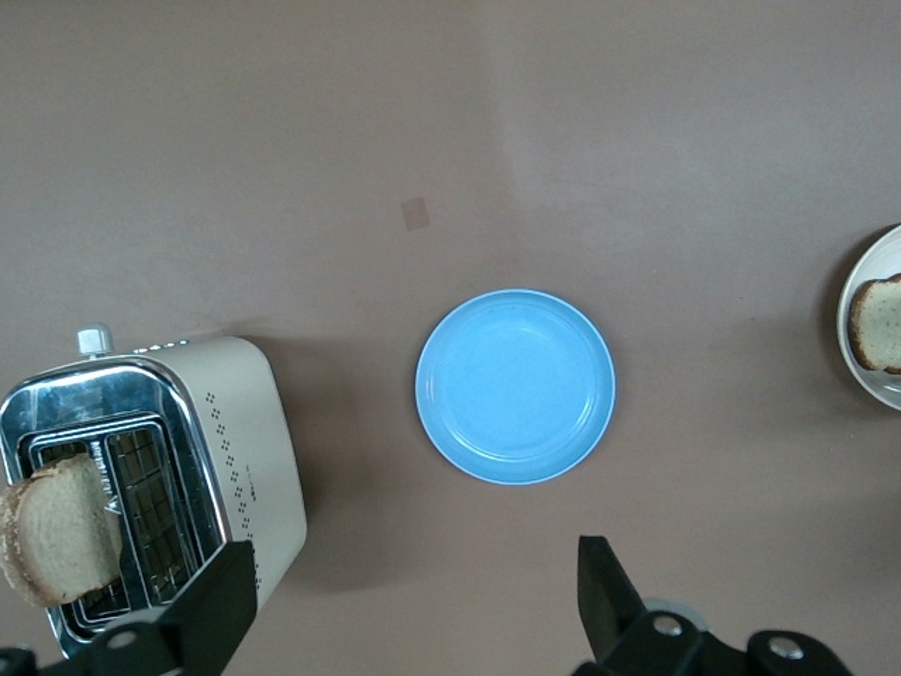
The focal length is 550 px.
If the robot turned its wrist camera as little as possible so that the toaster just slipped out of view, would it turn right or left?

right

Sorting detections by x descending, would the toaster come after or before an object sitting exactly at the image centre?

after

